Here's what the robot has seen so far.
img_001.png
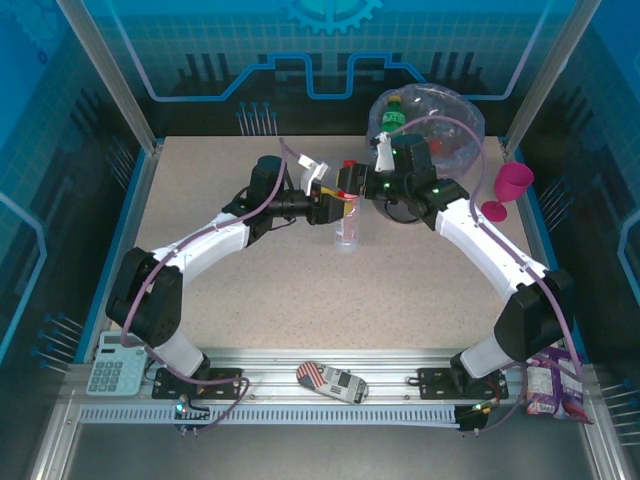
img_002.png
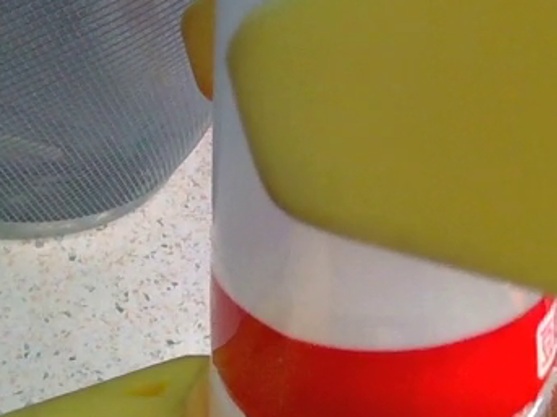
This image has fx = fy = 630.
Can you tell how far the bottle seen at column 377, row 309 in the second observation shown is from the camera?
63 millimeters.

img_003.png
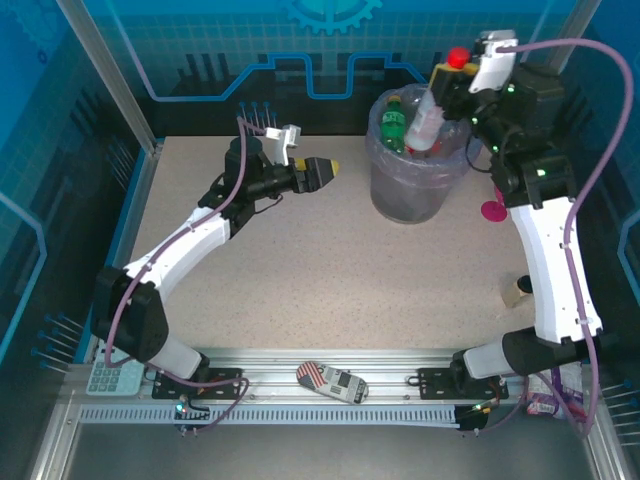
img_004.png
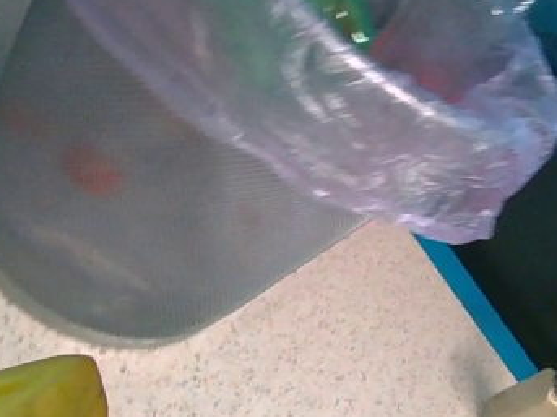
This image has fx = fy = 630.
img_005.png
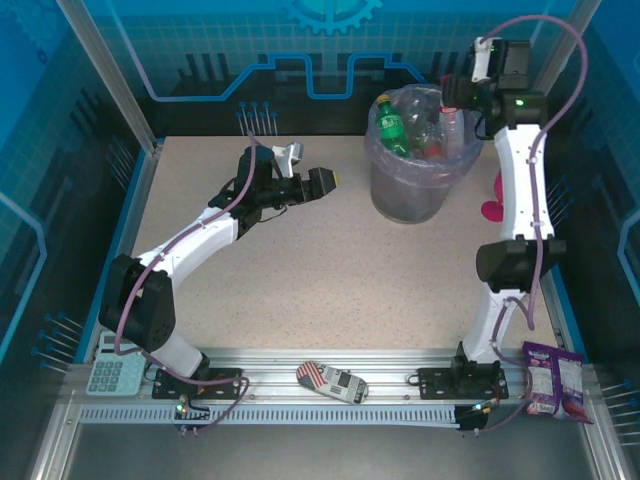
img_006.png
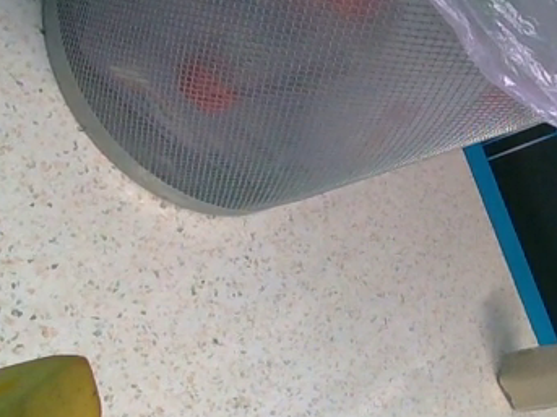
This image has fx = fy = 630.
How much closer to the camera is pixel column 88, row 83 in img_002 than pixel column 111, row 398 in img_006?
81 millimeters.

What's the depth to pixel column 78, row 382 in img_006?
96 millimeters.

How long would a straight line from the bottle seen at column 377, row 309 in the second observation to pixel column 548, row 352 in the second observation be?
24 millimeters.

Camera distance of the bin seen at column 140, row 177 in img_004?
301 millimeters.

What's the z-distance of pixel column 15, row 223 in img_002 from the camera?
328 millimeters.

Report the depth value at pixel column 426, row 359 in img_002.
64 millimeters.

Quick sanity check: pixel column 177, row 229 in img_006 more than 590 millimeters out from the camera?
No.

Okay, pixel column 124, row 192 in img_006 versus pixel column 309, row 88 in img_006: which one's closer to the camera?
Pixel column 309, row 88 in img_006.

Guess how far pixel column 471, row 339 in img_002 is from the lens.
64 millimeters.

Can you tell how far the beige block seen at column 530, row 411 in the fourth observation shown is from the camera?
563 millimeters.

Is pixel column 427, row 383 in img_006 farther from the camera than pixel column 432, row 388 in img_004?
No.

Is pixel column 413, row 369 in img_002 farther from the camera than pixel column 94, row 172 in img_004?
No.

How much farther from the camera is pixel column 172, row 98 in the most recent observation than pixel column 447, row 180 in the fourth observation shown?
55 millimeters.

